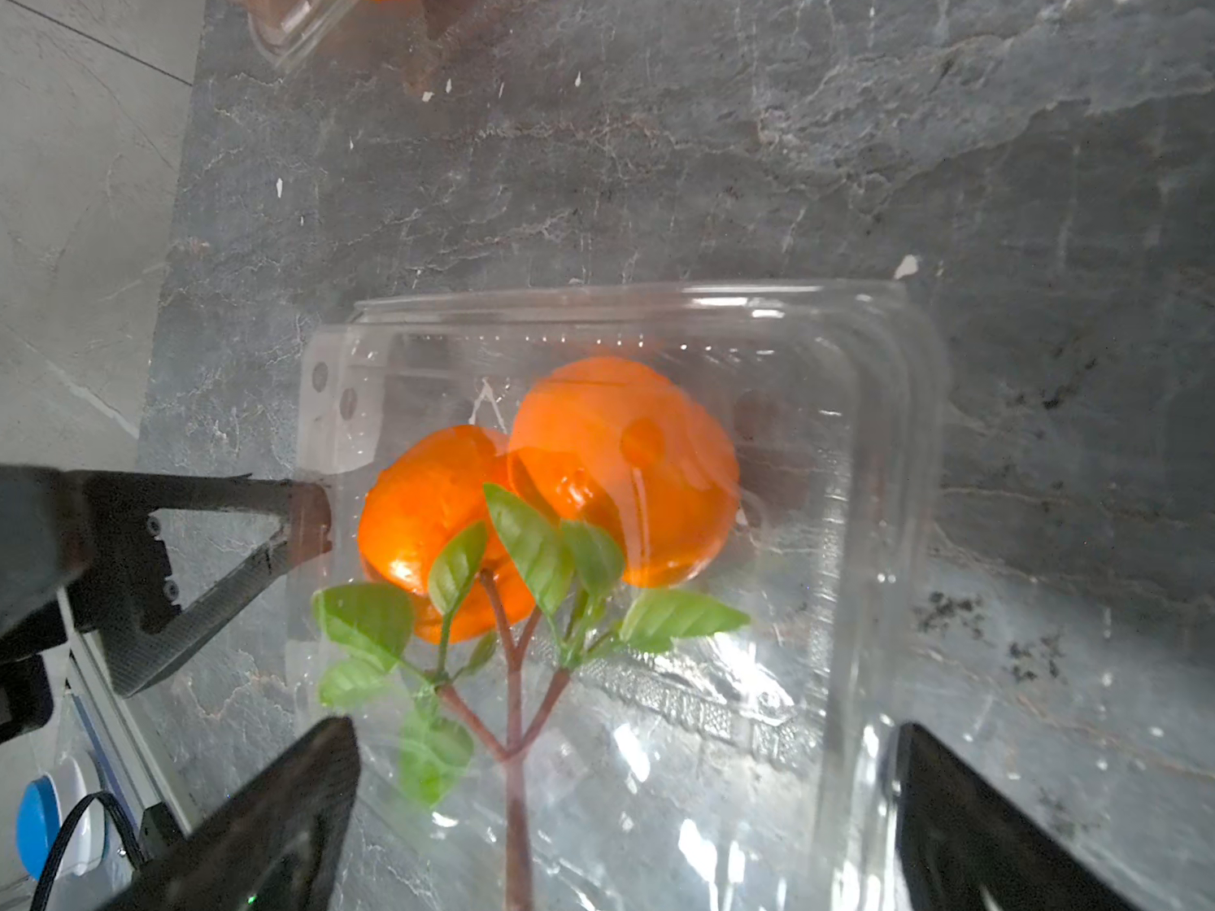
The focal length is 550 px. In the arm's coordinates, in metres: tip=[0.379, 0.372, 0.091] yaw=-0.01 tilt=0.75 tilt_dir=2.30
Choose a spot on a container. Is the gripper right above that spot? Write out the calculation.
Container: pixel (706, 767)
Spot straight below the gripper: (766, 637)
Offset right in the image: about -0.020 m
Offset up in the image: about -0.039 m
Image right, in the arm's axes = (cos(yaw), sin(yaw)) = (cos(-0.01), sin(-0.01)) = (1.000, -0.010)
Image up, in the arm's axes = (-sin(yaw), cos(yaw)) = (0.010, 1.000)
Move = offset right * image right + offset up * image up = -0.020 * (1.000, -0.010) + (-0.039) * (0.010, 1.000) = (-0.020, -0.039) m
New position = tip + move = (0.379, 0.372) + (-0.020, -0.039) = (0.359, 0.333) m
Distance to move = sqrt((-0.020)^2 + (-0.039)^2) = 0.044 m
Lined up (within 0.02 m)? 0.044 >= 0.02, so no
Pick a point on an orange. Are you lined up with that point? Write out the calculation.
Orange: pixel (619, 451)
Spot straight below the gripper: (766, 637)
Offset right in the image: about -0.019 m
Offset up in the image: about 0.049 m
Image right, in the arm's axes = (cos(yaw), sin(yaw)) = (cos(-0.01), sin(-0.01)) = (1.000, -0.010)
Image up, in the arm's axes = (-sin(yaw), cos(yaw)) = (0.010, 1.000)
Move = offset right * image right + offset up * image up = -0.019 * (1.000, -0.010) + 0.049 * (0.010, 1.000) = (-0.019, 0.049) m
New position = tip + move = (0.379, 0.372) + (-0.019, 0.049) = (0.360, 0.421) m
Distance to move = sqrt((-0.019)^2 + 0.049^2) = 0.053 m
Lined up (within 0.02 m)? 0.053 >= 0.02, so no
